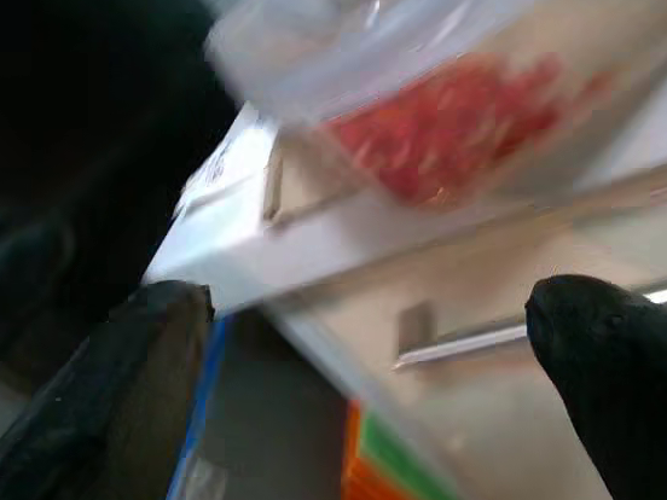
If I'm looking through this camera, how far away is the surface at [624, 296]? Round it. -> 3 inches
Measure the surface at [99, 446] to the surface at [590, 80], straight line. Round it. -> 6 inches
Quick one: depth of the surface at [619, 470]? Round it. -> 3 inches
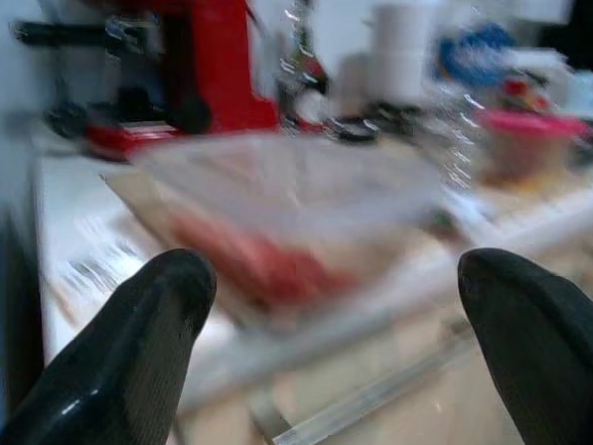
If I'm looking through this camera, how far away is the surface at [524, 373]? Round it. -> 3 inches
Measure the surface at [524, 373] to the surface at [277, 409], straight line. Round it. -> 7 inches
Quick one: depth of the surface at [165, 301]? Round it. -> 3 inches
